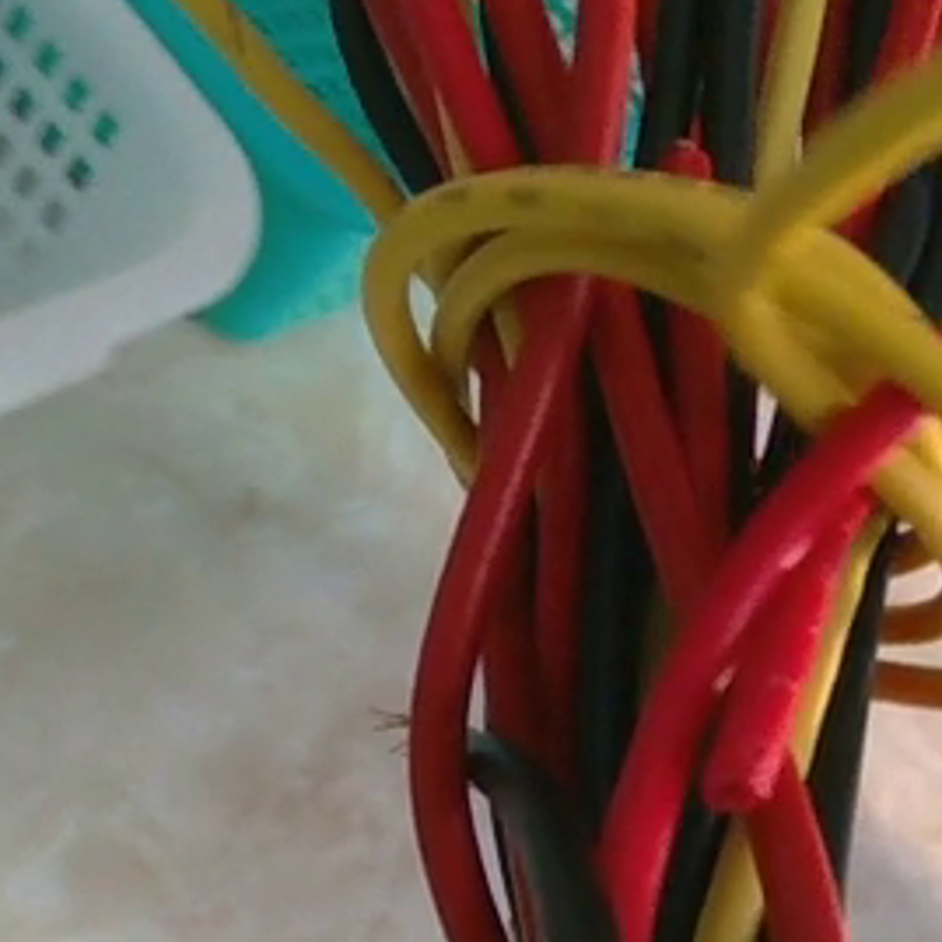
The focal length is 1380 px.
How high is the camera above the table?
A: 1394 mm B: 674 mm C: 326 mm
C
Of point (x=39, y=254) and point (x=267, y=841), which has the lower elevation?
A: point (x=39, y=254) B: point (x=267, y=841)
B
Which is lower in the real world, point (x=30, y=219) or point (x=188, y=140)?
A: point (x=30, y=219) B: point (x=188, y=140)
A
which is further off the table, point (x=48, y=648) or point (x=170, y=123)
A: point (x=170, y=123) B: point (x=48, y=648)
A
